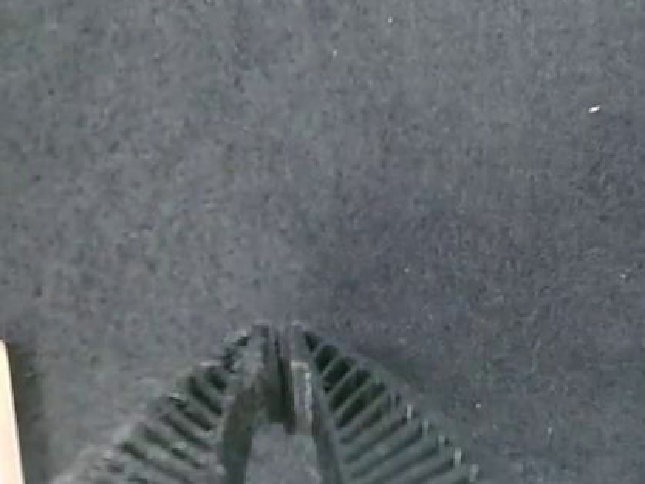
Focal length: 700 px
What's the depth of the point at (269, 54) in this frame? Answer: 13.5 centimetres
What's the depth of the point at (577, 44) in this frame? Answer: 13.3 centimetres
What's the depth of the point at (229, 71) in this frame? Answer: 13.5 centimetres
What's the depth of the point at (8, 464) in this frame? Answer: 14.2 centimetres
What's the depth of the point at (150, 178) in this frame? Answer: 13.7 centimetres
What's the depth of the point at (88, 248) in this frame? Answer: 13.9 centimetres
